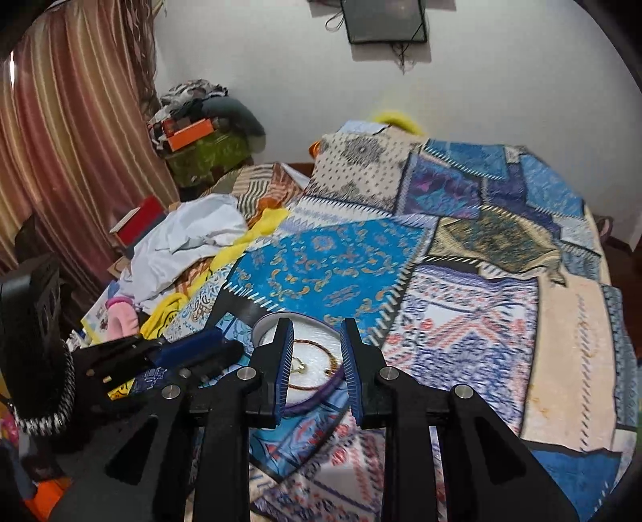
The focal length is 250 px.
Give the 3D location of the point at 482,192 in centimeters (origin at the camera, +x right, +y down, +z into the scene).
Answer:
(40.5, -17.5, 47.1)

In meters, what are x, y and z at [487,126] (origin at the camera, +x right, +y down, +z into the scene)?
(0.930, -0.739, 0.918)

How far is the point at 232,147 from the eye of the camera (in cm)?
145.4

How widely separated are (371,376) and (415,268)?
0.796 feet

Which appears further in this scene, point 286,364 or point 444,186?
point 444,186

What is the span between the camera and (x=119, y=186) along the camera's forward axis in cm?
125.0

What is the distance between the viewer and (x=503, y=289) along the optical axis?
0.724 ft

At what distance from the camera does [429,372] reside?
193 millimetres

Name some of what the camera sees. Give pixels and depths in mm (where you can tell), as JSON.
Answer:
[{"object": "bangle", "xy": [313, 343]}, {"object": "curtain", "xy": [72, 140]}, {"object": "red box", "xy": [140, 224], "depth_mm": 938}, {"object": "ring", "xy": [301, 366]}]

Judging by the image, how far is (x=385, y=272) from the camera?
303 millimetres

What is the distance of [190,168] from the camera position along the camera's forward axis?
1.377 metres

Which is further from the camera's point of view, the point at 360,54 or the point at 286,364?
the point at 360,54

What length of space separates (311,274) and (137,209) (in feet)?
3.510

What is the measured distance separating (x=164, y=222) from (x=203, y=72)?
4.533 feet

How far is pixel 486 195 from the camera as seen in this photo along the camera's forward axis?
0.459m

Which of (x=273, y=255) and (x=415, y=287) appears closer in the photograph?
(x=415, y=287)

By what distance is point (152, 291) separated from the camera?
0.597 metres

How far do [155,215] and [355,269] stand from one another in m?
1.080
